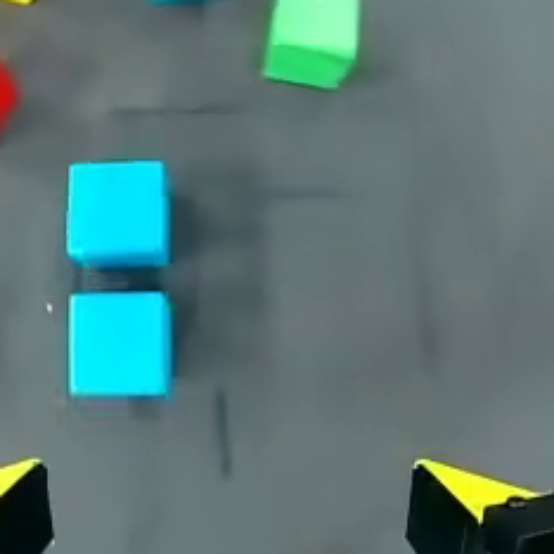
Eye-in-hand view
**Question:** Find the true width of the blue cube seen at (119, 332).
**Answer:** Close to 3.1 centimeters.

